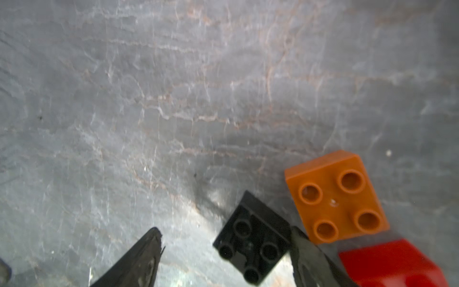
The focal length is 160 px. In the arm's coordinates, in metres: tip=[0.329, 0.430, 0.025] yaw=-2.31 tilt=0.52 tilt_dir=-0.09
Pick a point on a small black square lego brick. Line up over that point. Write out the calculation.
Small black square lego brick: pixel (252, 238)
Where the gripper would land: (225, 234)
Error right in the picture ≈ 0.016 m
Error up in the picture ≈ 0.003 m
Picture right, in the arm's axes = (cos(yaw), sin(yaw)) = (cos(-2.31), sin(-2.31)) = (-0.674, -0.739)
Picture up, in the arm's axes = (-sin(yaw), cos(yaw)) = (0.739, -0.674)
Move = error right × picture right + error up × picture up = 0.016 × (-0.674, -0.739) + 0.003 × (0.739, -0.674) = (-0.009, -0.014) m
Target = tip + move = (0.329, 0.430) + (-0.009, -0.014) = (0.320, 0.416) m
Length of the move = √((-0.009)² + (-0.014)²) = 0.017 m
Lined up before moving (within 0.02 m)? 0.017 < 0.02, so yes
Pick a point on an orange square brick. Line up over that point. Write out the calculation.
Orange square brick: pixel (335, 196)
Where the gripper would land: (225, 234)
Error right in the picture ≈ 0.053 m
Error up in the picture ≈ 0.029 m
Picture right, in the arm's axes = (cos(yaw), sin(yaw)) = (cos(-2.31), sin(-2.31)) = (-0.674, -0.739)
Picture up, in the arm's axes = (-sin(yaw), cos(yaw)) = (0.739, -0.674)
Move = error right × picture right + error up × picture up = 0.053 × (-0.674, -0.739) + 0.029 × (0.739, -0.674) = (-0.014, -0.059) m
Target = tip + move = (0.329, 0.430) + (-0.014, -0.059) = (0.315, 0.371) m
Length of the move = √((-0.014)² + (-0.059)²) = 0.061 m
Lined up before moving (within 0.02 m)? 0.061 ≥ 0.02, so no
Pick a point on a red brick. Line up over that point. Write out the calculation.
Red brick: pixel (392, 263)
Where the gripper would land: (225, 234)
Error right in the picture ≈ 0.079 m
Error up in the picture ≈ 0.001 m
Picture right, in the arm's axes = (cos(yaw), sin(yaw)) = (cos(-2.31), sin(-2.31)) = (-0.674, -0.739)
Picture up, in the arm's axes = (-sin(yaw), cos(yaw)) = (0.739, -0.674)
Move = error right × picture right + error up × picture up = 0.079 × (-0.674, -0.739) + 0.001 × (0.739, -0.674) = (-0.053, -0.059) m
Target = tip + move = (0.329, 0.430) + (-0.053, -0.059) = (0.276, 0.371) m
Length of the move = √((-0.053)² + (-0.059)²) = 0.079 m
Lined up before moving (within 0.02 m)? 0.079 ≥ 0.02, so no
